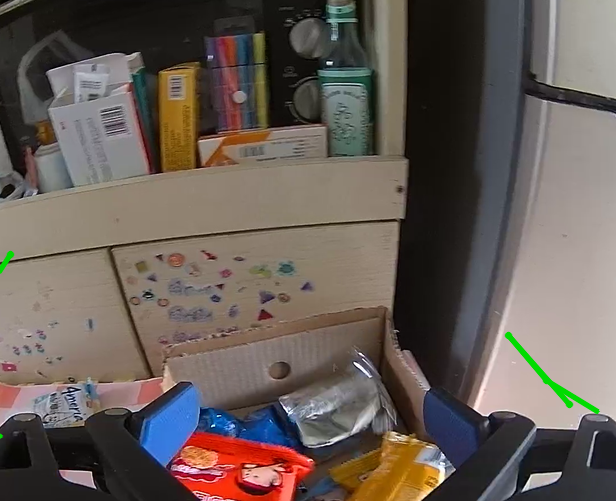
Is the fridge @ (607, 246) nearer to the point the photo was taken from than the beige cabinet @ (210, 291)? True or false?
True.
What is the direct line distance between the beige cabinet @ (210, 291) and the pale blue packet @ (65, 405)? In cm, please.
19.1 cm.
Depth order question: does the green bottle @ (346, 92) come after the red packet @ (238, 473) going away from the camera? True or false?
True.
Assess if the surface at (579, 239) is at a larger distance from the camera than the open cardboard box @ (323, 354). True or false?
False.
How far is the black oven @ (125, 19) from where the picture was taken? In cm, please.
33.9 cm.
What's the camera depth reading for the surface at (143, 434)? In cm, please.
9.0 cm.
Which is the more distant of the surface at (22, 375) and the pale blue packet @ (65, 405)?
The surface at (22, 375).
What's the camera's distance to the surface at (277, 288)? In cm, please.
39.1 cm.
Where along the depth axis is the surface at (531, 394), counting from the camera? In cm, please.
36.3 cm.
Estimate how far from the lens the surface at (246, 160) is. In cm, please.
36.3 cm.
